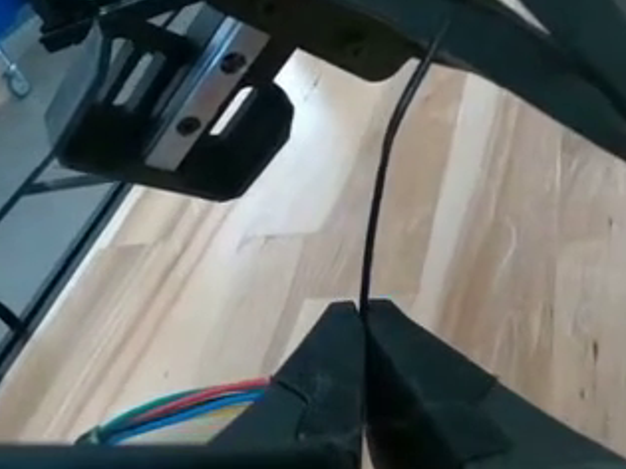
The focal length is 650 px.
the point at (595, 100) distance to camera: 8 centimetres.
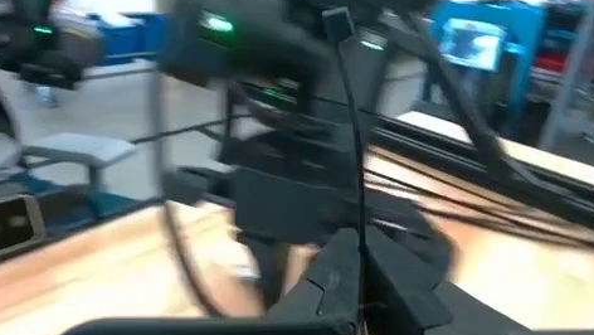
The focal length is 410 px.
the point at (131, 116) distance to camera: 272 centimetres.
